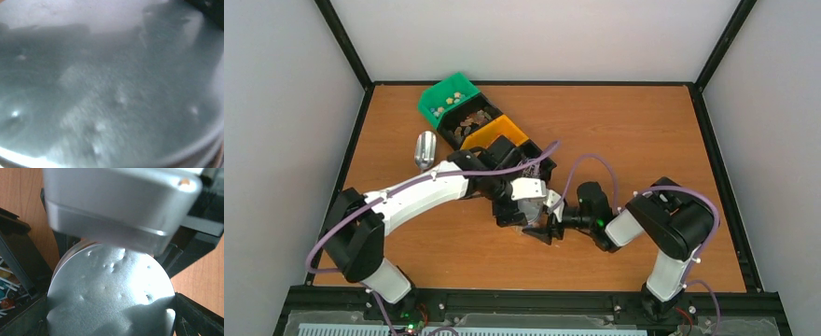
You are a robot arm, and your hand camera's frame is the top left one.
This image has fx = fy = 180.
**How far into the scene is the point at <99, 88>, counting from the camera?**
46 mm

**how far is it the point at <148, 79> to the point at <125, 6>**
34 mm

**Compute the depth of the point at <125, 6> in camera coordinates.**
66 mm

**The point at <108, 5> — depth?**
66 mm

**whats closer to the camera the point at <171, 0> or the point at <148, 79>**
the point at <148, 79>

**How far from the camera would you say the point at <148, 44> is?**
55 mm

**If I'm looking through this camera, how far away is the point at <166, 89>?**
46 mm

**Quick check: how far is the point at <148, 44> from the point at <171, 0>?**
27 mm

